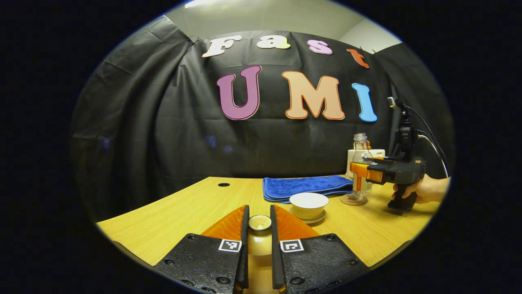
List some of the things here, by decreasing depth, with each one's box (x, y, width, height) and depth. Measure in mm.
purple letter U: [217, 65, 44, 55], 627 mm
orange letter M: [282, 71, 63, 49], 584 mm
blue letter I: [352, 83, 25, 39], 568 mm
blue towel: [263, 175, 90, 29], 393 mm

